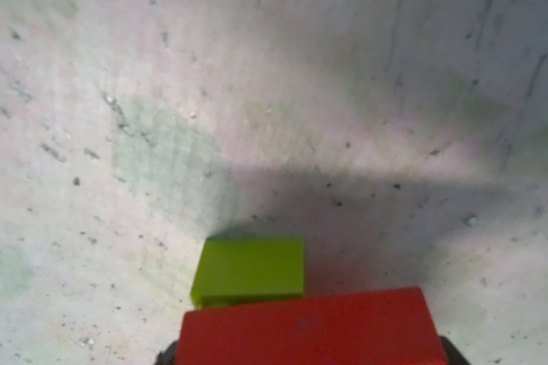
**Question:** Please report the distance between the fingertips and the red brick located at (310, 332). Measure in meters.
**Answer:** 0.020 meters

